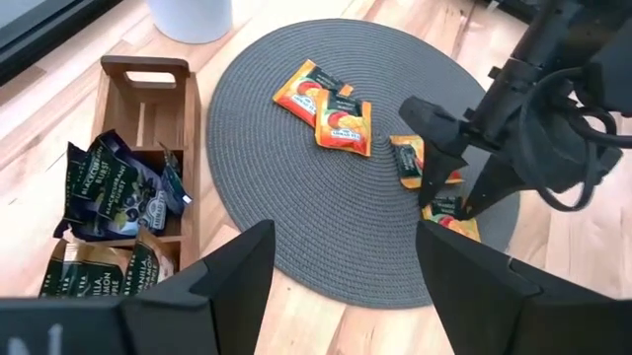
Determine whether the white plant pot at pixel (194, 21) is within 7.8 in of the end-effector fingertips. Answer: No
sideways offset the orange-yellow tea sachet at pixel (310, 79) vs gripper
Answer in inches. Answer: That's 0.8 in left.
Which way and how far, horizontally and vertically, to line the fingers up with the wooden tray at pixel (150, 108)? Answer in inches. Answer: Move 7.0 in left and 0.6 in up to align with the wooden tray.
how much to nudge the hand left or right for the orange tea sachet at pixel (407, 143)
Answer in inches. Answer: Around 3.6 in right.
How far does the arm still need to advance before the fingertips are even with the orange tea sachet at pixel (407, 143)? Answer in inches. Answer: 10.5 in from the fingertips.
